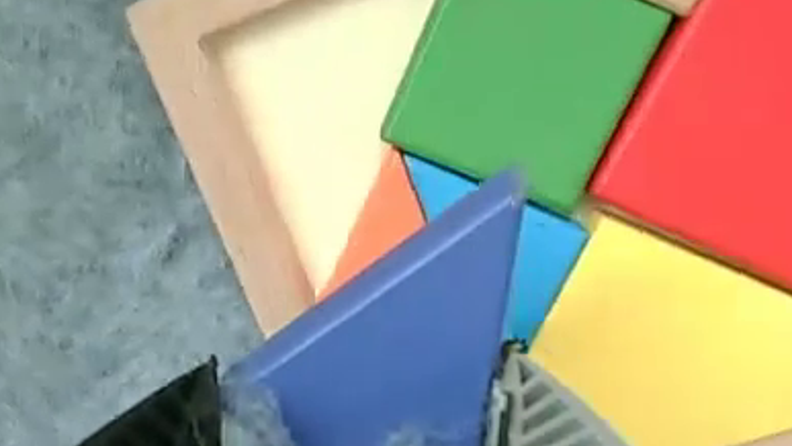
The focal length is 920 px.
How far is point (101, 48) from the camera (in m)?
0.167
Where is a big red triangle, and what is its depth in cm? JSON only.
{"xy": [784, 115], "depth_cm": 14.8}
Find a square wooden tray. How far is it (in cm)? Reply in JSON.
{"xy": [170, 52], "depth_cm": 15.7}
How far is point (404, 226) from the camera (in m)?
0.160
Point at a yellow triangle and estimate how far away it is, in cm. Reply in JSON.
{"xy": [713, 359], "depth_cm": 16.1}
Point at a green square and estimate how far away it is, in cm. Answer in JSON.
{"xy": [529, 68], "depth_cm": 14.9}
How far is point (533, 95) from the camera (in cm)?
15.0
